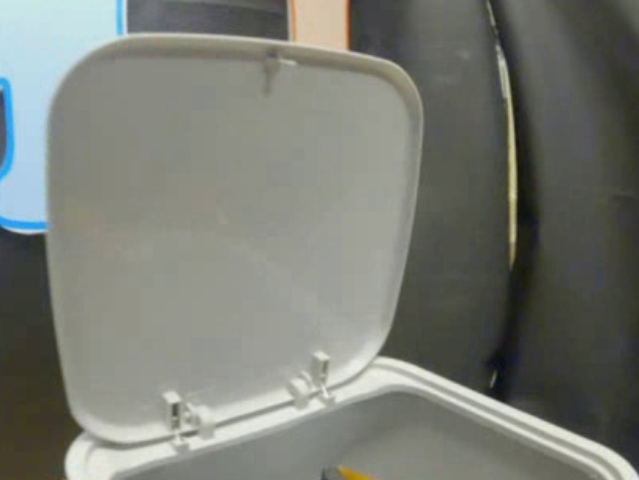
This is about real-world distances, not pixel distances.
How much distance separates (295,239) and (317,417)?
4.65 inches

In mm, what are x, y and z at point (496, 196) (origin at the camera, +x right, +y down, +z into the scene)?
(307, -85, 831)

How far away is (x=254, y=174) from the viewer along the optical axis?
0.241 meters

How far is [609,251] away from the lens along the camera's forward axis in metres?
0.676

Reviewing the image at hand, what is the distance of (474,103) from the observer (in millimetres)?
767

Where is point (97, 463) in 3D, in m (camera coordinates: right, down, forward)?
(-0.098, 0.119, 0.197)

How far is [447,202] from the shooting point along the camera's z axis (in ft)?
2.416

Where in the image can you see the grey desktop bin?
(570,455)

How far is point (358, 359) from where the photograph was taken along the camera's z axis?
30.7cm

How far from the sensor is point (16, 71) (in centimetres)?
34.8

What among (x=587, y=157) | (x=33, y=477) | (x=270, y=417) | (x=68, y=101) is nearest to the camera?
(x=68, y=101)

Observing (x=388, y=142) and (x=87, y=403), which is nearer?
(x=87, y=403)

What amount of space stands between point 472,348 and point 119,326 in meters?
0.738

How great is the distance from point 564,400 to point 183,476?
705mm

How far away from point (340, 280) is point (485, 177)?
59.7 cm

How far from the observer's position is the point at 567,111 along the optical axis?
695 mm

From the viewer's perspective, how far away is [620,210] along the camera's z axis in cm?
66.2

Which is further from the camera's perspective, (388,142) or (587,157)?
(587,157)
